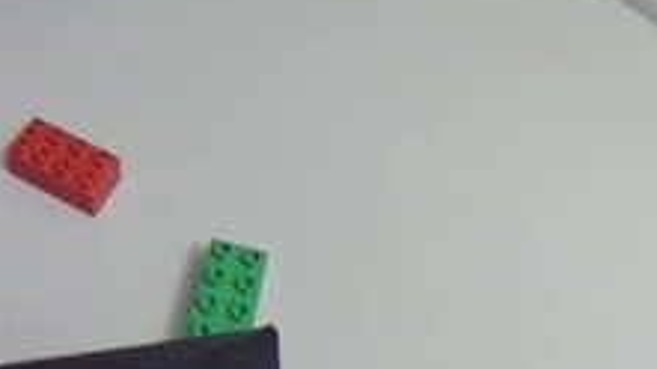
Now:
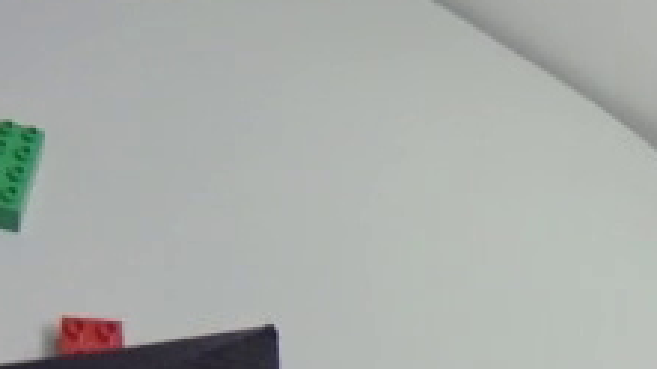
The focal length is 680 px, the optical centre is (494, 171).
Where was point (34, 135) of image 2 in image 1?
[256, 260]
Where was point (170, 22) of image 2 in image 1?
[397, 84]
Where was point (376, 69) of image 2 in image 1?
[622, 133]
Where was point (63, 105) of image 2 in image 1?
[282, 204]
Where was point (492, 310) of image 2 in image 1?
out of view
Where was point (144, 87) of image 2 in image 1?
[373, 175]
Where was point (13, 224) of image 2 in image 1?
out of view
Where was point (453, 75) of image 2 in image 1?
out of view
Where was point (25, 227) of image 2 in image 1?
out of view
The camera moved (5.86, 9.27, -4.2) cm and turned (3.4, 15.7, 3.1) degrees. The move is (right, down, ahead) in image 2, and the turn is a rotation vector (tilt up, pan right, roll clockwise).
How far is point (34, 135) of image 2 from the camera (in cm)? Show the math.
In image 1: (256, 260)
Lens distortion: too large to triangulate
Depth ≈ 32.2 cm
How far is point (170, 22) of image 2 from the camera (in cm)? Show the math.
In image 1: (397, 84)
Lens distortion: too large to triangulate
Depth ≈ 49.3 cm
